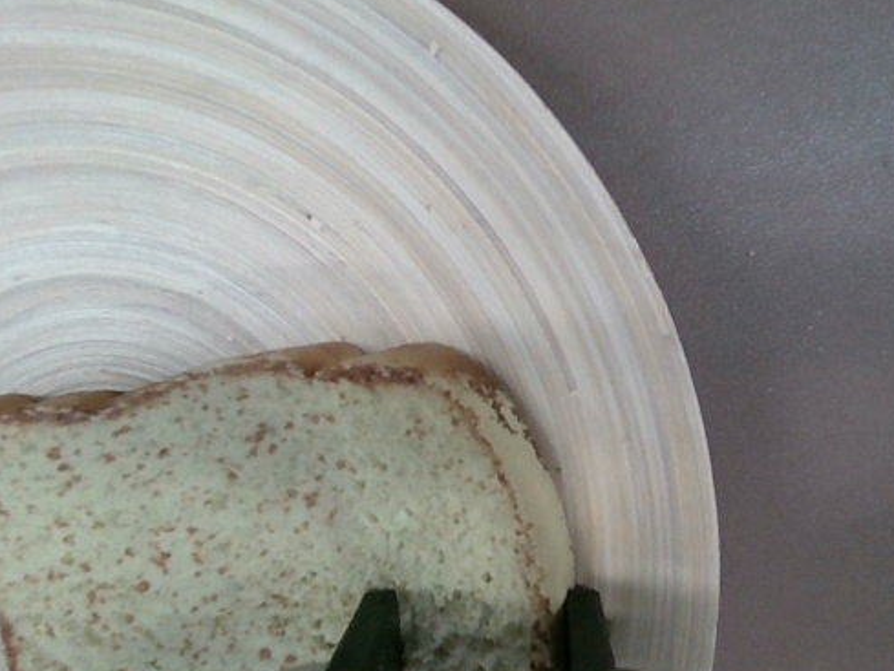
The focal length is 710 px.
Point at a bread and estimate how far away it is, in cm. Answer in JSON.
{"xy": [183, 532], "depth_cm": 15.7}
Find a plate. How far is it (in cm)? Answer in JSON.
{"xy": [223, 143], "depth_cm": 15.6}
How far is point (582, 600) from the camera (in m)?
0.149
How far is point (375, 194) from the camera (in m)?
0.153
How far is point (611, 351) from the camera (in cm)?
14.5
